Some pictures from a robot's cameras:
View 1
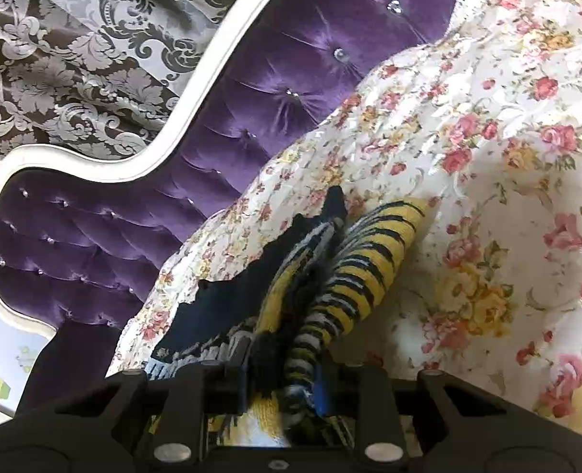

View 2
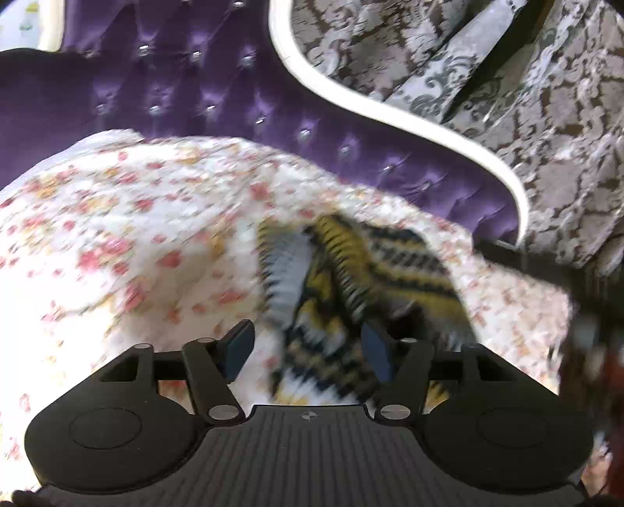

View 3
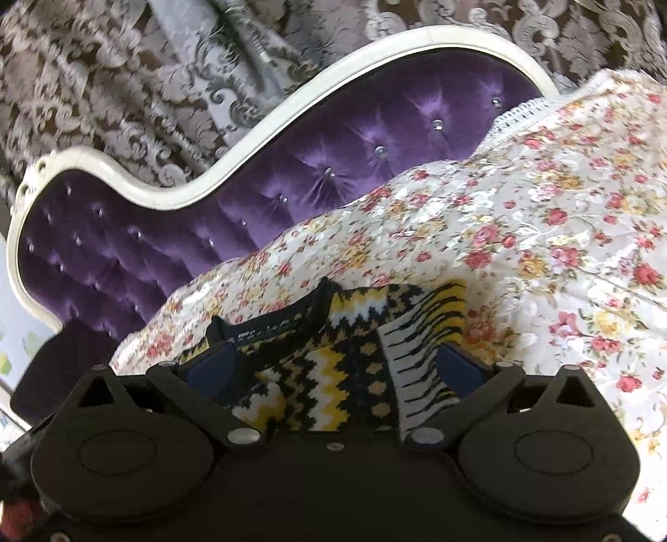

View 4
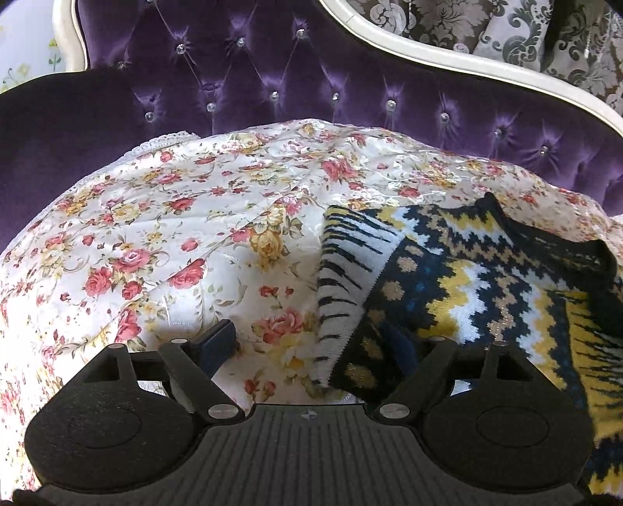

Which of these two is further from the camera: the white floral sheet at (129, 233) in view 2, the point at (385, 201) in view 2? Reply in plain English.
Measured from the camera, the farther of the white floral sheet at (129, 233) in view 2 and the point at (385, 201) in view 2 is the point at (385, 201) in view 2.
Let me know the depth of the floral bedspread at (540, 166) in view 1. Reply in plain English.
From the look of it, the floral bedspread at (540, 166) in view 1 is 0.157 metres from the camera.
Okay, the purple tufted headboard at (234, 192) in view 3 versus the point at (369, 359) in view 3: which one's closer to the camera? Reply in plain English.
In the comparison between the purple tufted headboard at (234, 192) in view 3 and the point at (369, 359) in view 3, the closer to the camera is the point at (369, 359) in view 3.
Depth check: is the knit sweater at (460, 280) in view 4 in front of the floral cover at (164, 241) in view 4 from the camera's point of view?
Yes.
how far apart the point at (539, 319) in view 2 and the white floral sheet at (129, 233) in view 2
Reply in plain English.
The actual distance between the point at (539, 319) in view 2 and the white floral sheet at (129, 233) in view 2 is close to 0.692 metres.
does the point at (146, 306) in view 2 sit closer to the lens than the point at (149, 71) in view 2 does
Yes.
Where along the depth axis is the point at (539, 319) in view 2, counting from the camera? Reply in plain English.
From where the picture was taken, the point at (539, 319) in view 2 is about 0.448 metres away.
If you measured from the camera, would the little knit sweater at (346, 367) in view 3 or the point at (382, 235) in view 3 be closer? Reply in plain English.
Between the little knit sweater at (346, 367) in view 3 and the point at (382, 235) in view 3, the one that comes first in depth is the little knit sweater at (346, 367) in view 3.
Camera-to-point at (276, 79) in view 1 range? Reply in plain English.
The point at (276, 79) in view 1 is at a depth of 0.431 metres.
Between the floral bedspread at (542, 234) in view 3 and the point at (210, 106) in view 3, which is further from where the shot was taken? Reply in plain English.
Between the point at (210, 106) in view 3 and the floral bedspread at (542, 234) in view 3, the object deeper in the scene is the point at (210, 106) in view 3.
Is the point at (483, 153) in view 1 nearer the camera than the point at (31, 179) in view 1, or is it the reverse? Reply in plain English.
For the point at (483, 153) in view 1 versus the point at (31, 179) in view 1, closer to the camera is the point at (483, 153) in view 1.
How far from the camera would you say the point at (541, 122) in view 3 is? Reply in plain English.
The image puts the point at (541, 122) in view 3 at a depth of 0.318 metres.
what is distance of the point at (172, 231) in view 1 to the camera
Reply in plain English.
The point at (172, 231) in view 1 has a depth from the camera of 0.660 metres.
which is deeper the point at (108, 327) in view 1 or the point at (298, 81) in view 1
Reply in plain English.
Between the point at (298, 81) in view 1 and the point at (108, 327) in view 1, the one that lies farther from the camera is the point at (108, 327) in view 1.
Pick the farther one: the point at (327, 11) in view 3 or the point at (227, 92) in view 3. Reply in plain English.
Given the point at (327, 11) in view 3 and the point at (227, 92) in view 3, the farther one from the lens is the point at (227, 92) in view 3.
